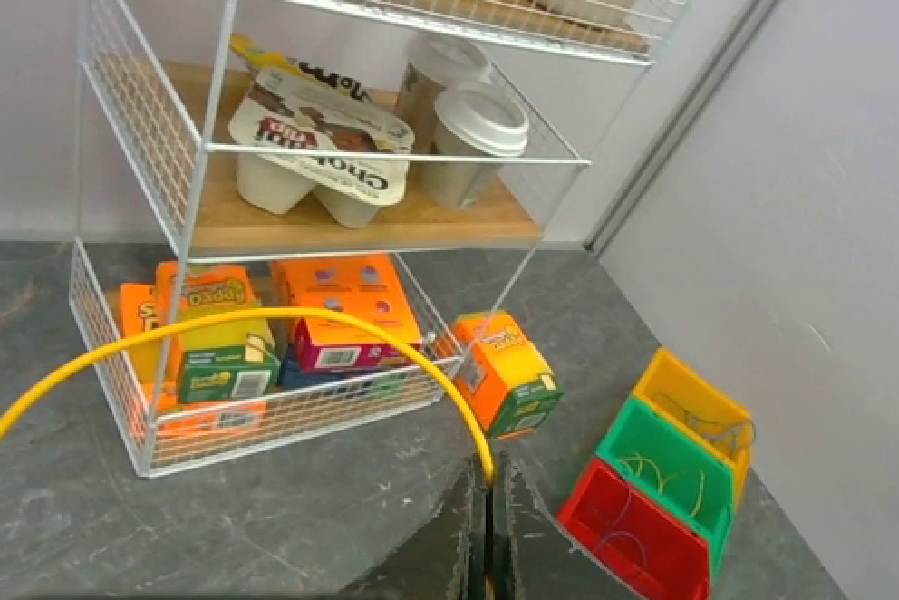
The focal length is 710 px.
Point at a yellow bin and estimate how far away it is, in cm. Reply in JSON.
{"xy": [700, 412], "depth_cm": 88.3}
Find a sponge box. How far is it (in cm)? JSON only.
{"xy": [508, 385], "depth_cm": 72.4}
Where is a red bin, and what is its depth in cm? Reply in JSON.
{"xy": [628, 533], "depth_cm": 71.0}
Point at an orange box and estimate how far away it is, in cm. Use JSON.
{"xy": [363, 289], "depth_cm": 64.3}
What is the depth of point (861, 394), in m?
0.87
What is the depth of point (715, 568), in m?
0.75
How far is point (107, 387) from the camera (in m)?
0.59
